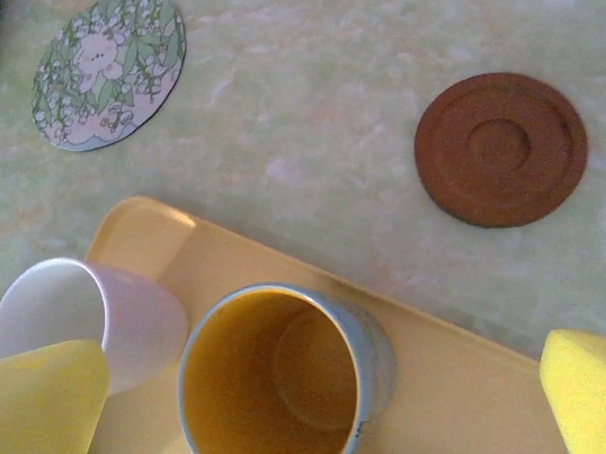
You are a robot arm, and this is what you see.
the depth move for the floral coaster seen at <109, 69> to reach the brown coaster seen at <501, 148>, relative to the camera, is closer
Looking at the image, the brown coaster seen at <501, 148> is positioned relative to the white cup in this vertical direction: up.
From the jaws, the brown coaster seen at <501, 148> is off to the right as seen in the photo.
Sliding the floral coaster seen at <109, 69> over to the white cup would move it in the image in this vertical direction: down.
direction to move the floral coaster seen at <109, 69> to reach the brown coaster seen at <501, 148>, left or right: right
